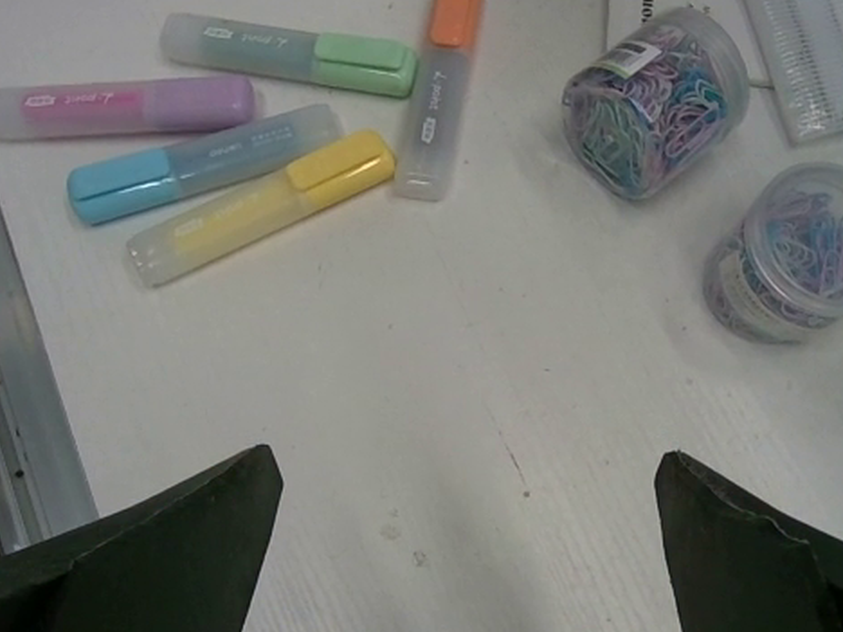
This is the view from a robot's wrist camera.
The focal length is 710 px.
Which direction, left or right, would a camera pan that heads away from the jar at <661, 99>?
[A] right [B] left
[B] left
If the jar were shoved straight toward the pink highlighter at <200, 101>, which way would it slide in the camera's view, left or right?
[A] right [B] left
[B] left
